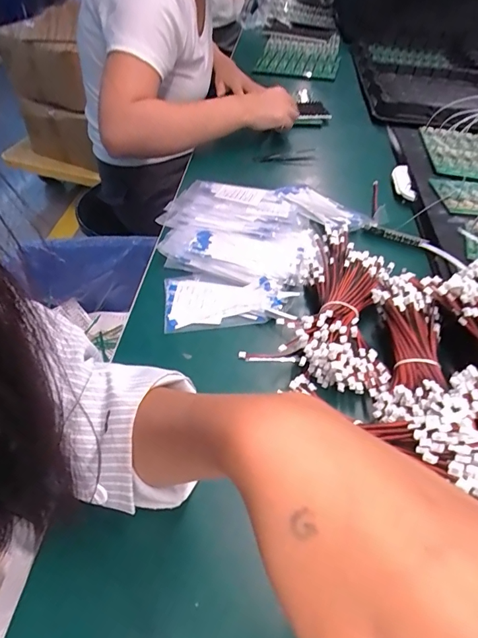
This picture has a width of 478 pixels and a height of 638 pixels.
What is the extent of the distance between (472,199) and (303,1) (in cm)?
99.5

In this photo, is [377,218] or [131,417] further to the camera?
[377,218]

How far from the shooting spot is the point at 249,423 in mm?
141

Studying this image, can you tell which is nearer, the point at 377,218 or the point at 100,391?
the point at 100,391

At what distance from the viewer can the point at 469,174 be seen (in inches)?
24.09

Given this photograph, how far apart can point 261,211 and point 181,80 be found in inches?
13.40

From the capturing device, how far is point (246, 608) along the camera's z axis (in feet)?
0.909

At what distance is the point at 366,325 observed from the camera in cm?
44.8

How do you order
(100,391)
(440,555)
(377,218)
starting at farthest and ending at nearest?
(377,218)
(100,391)
(440,555)

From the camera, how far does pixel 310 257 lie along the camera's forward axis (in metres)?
0.500

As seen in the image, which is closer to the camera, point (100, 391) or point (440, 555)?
point (440, 555)

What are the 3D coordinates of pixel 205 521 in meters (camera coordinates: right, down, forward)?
(-0.025, 0.150, 0.307)

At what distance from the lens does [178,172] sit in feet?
2.725

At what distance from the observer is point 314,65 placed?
96.3 cm

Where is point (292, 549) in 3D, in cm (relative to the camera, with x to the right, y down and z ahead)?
(1.5, 6.4, 11.5)

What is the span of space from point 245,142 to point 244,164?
1.54 inches

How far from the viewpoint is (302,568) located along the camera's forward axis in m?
0.113

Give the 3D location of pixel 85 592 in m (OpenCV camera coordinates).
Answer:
(-0.105, 0.187, 0.283)

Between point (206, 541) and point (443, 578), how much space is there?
0.237m

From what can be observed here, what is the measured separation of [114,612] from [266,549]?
219 mm

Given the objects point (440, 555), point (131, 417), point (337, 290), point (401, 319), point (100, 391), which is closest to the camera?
point (440, 555)

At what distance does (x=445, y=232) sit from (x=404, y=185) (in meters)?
0.144

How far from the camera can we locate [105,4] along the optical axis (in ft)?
2.063
